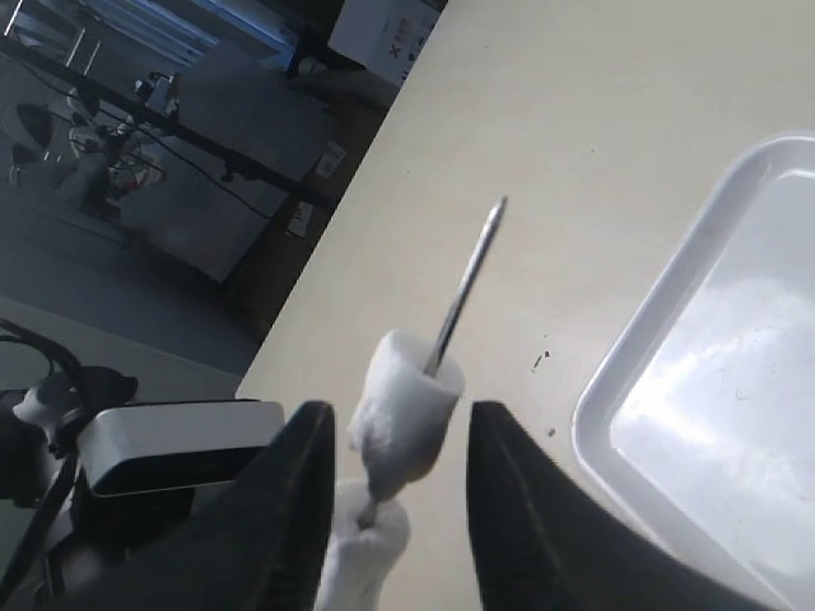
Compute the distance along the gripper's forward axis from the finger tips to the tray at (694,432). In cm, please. 13.6 cm
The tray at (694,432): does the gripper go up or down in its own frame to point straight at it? Down
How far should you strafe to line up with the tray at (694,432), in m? Right 0.130 m
